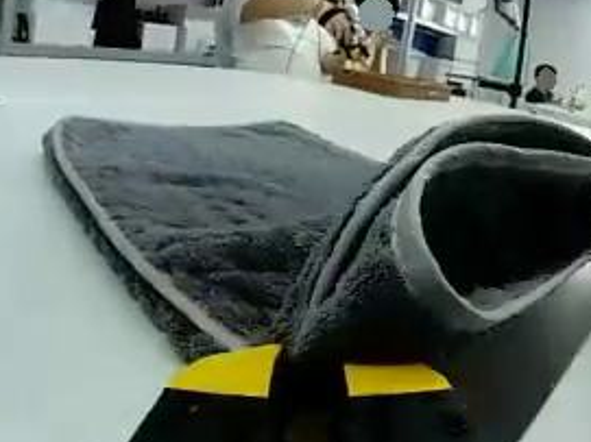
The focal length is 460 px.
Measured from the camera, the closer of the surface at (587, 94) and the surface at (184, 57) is the surface at (184, 57).
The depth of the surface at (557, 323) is 19.7 cm.
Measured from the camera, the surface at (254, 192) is 26.0 cm away.
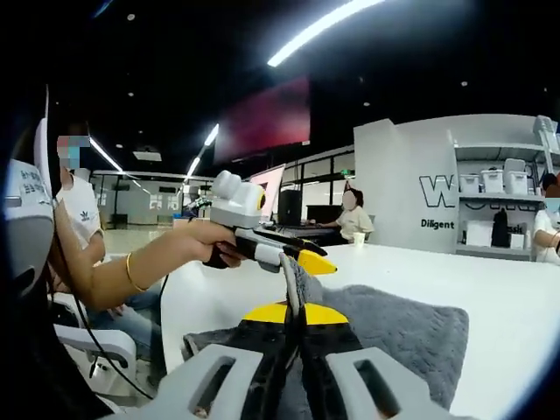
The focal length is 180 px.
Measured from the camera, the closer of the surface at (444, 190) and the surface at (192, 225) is the surface at (192, 225).
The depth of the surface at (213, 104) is 254.9 cm.
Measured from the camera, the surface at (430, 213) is 208.8 cm away.
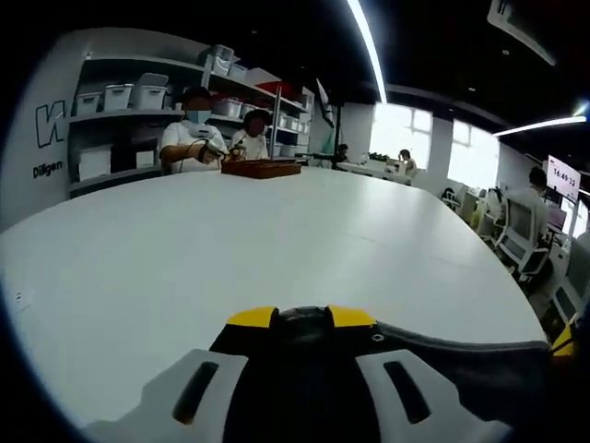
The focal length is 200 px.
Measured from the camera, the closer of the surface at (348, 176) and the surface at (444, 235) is the surface at (444, 235).
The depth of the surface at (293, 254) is 24.1 cm.
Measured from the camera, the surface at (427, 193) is 106.5 cm away.
